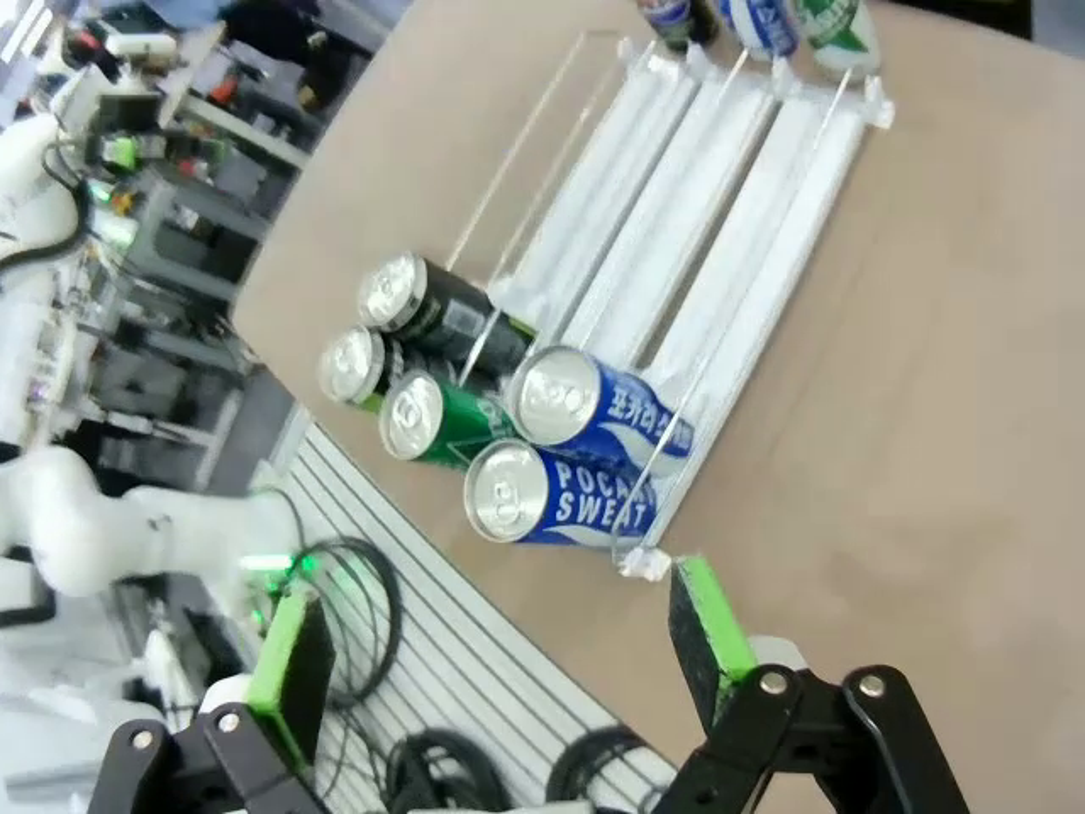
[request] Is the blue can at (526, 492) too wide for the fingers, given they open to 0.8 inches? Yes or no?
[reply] Yes.
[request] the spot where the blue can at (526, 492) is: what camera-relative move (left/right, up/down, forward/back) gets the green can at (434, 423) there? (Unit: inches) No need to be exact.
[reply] Right: 2 inches, down: 1 inch and back: 2 inches.
